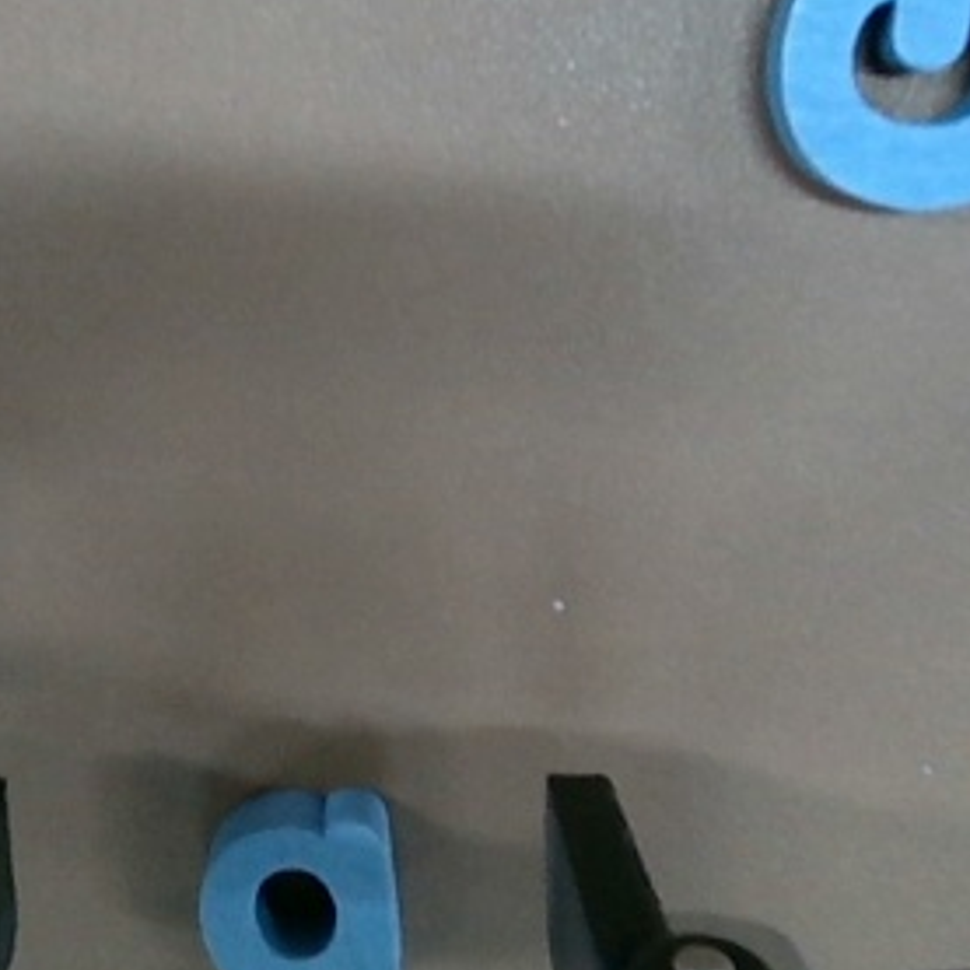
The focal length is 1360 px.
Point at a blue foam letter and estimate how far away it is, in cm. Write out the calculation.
Location: (299, 887)
Edge pixels: (204, 931), (397, 931)
Apparent size = 397 − 204 = 193 px
Physical size ≈ 2.3 cm
Distance from the camera = focal length × physical size ÷ apparent size = 1360 × 2.3 ÷ 193 = 16.2 cm
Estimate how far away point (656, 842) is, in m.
0.165
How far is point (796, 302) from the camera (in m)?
0.154
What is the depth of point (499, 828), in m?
0.166
